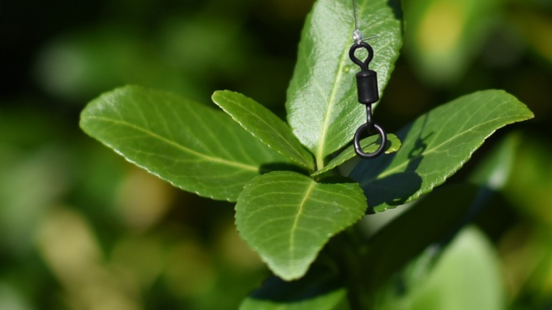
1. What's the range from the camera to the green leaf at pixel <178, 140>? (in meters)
I'd estimate 0.210 m.
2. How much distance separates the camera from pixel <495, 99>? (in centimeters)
Pixel <495, 99> sits about 19.4 cm away.
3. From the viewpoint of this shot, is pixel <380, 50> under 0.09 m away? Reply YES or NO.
NO
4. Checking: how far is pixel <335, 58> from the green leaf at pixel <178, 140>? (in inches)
1.1 in or so.
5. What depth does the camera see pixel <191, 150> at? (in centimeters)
I'd say 21.1 cm.
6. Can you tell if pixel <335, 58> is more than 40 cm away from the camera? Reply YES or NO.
NO
